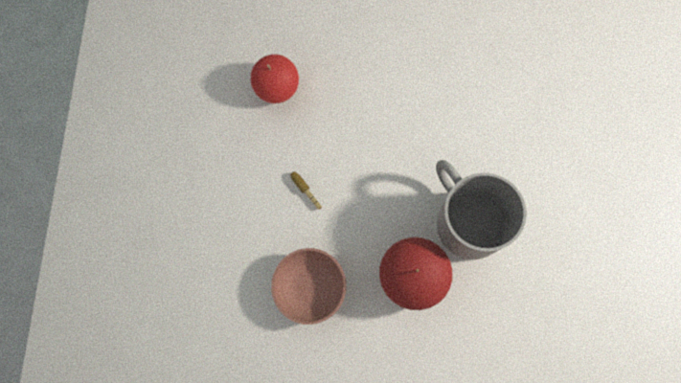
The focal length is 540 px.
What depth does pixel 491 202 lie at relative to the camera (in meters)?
0.649

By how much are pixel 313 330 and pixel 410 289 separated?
140 mm

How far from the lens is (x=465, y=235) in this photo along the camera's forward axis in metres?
0.643

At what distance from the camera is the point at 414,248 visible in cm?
58.0

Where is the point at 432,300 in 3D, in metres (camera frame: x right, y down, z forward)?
(0.098, 0.116, 0.576)

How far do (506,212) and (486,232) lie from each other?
35mm

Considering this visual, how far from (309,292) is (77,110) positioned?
1.331ft

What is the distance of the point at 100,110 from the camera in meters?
0.724

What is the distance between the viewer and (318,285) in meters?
0.644

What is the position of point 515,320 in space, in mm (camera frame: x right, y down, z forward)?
(201, 148, 621)

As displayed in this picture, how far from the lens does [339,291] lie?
24.80 inches

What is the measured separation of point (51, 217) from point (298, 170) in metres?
0.331

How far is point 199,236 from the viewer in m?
0.674

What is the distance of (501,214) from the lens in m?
0.645

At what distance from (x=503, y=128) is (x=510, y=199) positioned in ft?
0.389

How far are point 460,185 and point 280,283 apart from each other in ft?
0.781

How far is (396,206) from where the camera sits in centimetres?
66.2

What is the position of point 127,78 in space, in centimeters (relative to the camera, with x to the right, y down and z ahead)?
(-29.1, -15.5, 73.1)
